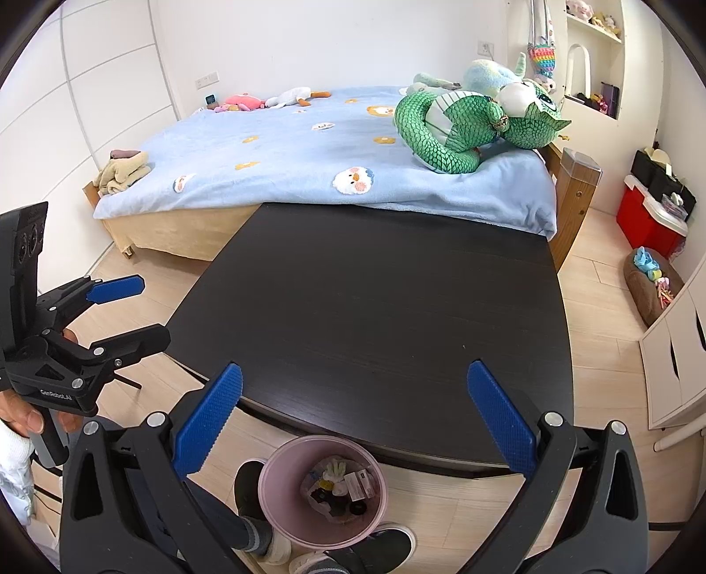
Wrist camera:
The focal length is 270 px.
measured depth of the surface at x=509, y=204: 41.8 centimeters.
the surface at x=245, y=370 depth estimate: 30.6 centimeters.
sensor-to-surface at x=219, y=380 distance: 8.9 centimeters.
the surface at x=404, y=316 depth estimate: 33.5 centimeters.
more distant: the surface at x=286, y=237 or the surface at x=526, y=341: The surface at x=286, y=237.
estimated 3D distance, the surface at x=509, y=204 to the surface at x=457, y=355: 30.8 centimeters.
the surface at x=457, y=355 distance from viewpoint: 29.0 centimeters.
